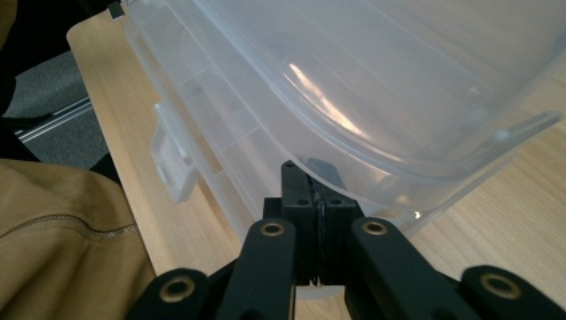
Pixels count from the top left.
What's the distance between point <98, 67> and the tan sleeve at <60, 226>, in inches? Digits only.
10
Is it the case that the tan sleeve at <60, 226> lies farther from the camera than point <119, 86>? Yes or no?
no
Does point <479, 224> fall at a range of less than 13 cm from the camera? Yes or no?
no
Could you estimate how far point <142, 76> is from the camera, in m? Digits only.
0.40
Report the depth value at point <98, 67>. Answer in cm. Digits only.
42
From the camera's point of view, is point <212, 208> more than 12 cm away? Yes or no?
yes
